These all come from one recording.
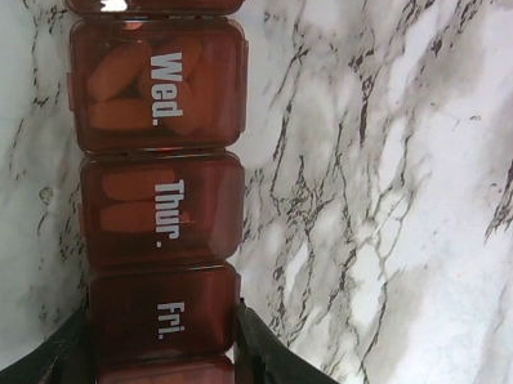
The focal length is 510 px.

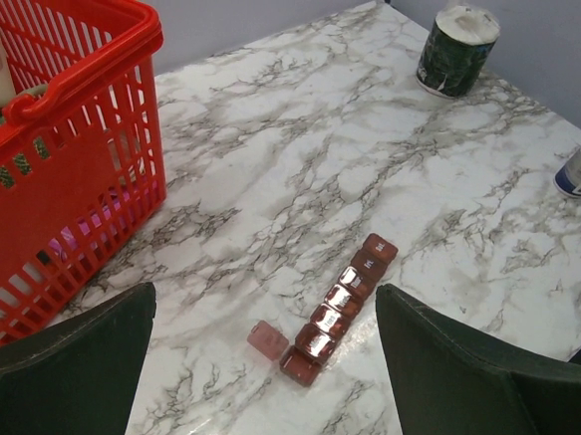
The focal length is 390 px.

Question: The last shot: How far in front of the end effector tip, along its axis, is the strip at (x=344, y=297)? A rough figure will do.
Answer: approx. 15 cm

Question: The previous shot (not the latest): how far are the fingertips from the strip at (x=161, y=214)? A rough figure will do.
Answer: approx. 4 cm

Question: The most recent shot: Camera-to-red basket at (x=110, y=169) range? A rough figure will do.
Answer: approx. 38 cm

